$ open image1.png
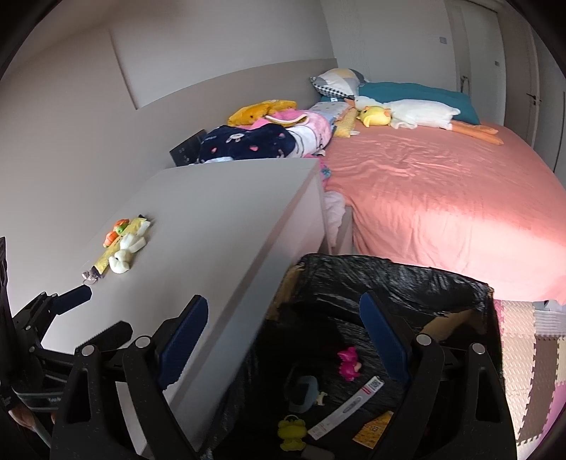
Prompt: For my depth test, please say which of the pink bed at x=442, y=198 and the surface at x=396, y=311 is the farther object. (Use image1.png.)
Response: the pink bed at x=442, y=198

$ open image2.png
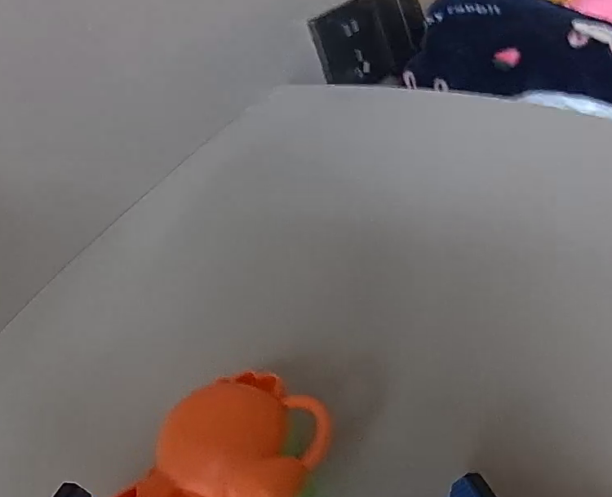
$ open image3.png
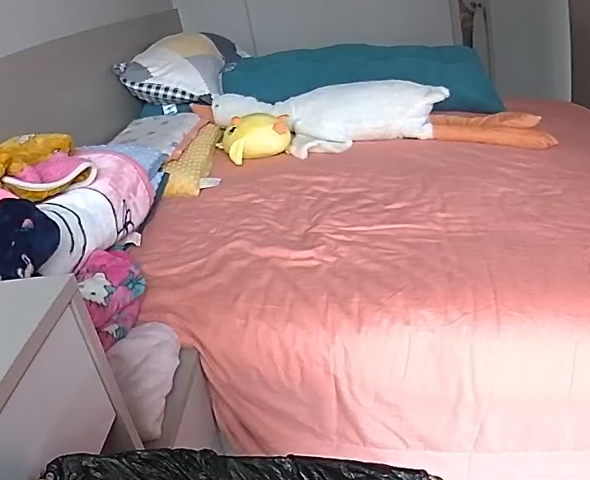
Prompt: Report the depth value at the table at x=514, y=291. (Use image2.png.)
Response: 0.158 m

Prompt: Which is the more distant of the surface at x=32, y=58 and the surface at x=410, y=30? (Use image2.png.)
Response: the surface at x=410, y=30

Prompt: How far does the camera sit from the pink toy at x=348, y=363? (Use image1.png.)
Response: 0.344 m

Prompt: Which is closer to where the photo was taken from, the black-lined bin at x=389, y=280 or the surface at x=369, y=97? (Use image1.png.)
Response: the black-lined bin at x=389, y=280

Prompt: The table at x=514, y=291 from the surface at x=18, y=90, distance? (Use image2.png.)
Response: 0.240 m

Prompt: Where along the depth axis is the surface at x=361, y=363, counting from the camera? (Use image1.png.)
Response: 0.347 m

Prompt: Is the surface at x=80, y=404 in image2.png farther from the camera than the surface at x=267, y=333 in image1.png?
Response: no

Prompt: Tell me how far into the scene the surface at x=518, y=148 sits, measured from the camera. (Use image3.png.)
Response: 1.408 m

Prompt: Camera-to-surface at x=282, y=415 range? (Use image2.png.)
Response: 0.119 m

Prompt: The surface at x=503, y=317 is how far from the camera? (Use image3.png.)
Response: 0.790 m

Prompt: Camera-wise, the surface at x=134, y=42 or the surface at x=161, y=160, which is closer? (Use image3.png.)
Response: the surface at x=161, y=160

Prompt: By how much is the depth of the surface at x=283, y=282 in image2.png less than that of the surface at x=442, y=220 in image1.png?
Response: 0.404 m

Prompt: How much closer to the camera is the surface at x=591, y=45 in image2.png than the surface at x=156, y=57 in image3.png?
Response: 1.488 m

